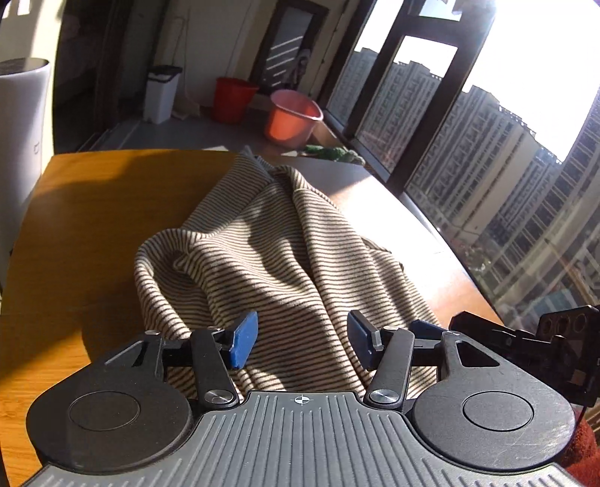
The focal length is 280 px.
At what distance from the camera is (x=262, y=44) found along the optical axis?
1885 millimetres

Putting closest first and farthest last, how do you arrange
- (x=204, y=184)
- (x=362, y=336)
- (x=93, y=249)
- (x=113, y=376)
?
(x=113, y=376)
(x=362, y=336)
(x=93, y=249)
(x=204, y=184)

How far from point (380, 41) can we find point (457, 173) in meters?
1.370

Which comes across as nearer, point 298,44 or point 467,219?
point 467,219

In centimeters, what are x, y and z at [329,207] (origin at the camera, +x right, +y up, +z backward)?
(2.7, 4.0, -26.2)

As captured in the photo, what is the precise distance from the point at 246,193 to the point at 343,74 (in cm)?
241.3

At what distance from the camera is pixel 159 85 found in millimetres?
1416

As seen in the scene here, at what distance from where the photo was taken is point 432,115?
118.4 cm

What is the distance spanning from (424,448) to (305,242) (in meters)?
0.202

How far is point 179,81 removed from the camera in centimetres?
172.5

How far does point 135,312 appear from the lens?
18.1 cm

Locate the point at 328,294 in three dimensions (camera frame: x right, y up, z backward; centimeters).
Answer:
(2.1, -3.4, -21.0)

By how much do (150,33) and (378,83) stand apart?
175.3 cm

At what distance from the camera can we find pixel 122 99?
5.124 feet

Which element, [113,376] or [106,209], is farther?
[106,209]

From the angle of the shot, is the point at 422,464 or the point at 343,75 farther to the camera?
the point at 343,75

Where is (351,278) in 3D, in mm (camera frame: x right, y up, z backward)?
(43, -24, -233)

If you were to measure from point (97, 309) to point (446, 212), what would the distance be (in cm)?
142.2

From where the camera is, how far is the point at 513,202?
3.111 feet

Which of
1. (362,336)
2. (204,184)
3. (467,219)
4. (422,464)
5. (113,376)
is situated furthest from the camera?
(467,219)

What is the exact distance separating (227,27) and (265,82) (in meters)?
0.630

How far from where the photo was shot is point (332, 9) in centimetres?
174.0

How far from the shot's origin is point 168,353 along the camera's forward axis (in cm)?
9.1
